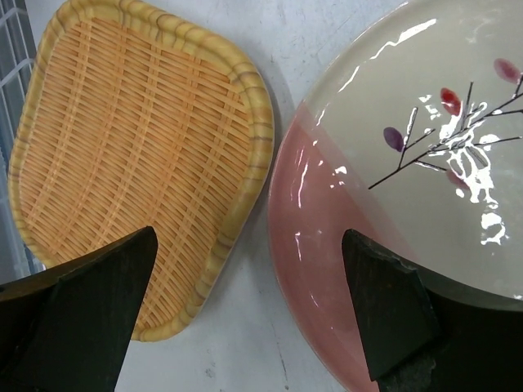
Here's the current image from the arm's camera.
What is the remaining forward travel for the fingers to reach the woven plate at column 121, row 156?
3.3 inches
Does the floral plate at column 392, row 164 lie left or right of the jaws?
right
How much do the fingers need to go left or right to get in line with the woven plate at column 121, row 156?
3.6 inches left
